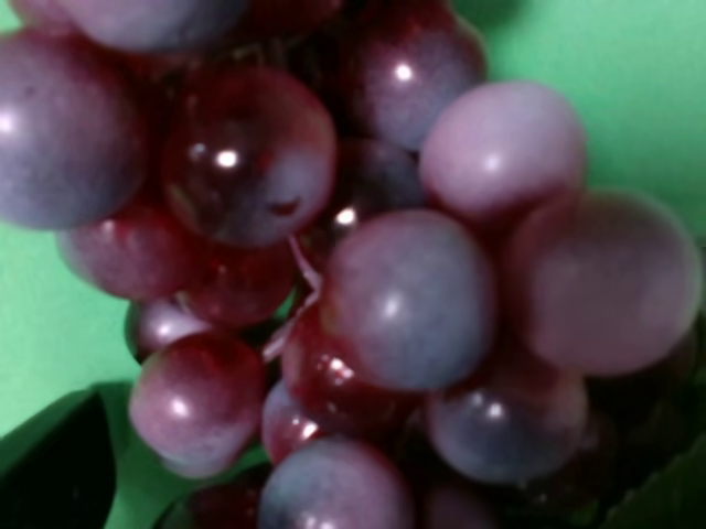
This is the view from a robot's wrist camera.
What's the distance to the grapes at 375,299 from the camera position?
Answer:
6.6 centimeters
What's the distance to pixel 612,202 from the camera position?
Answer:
7.0 centimeters
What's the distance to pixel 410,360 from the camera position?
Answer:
6.7 centimeters
